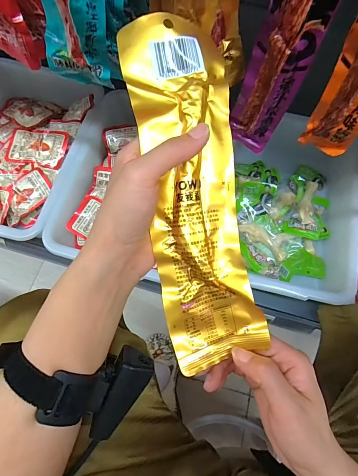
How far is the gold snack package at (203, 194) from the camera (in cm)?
22.8
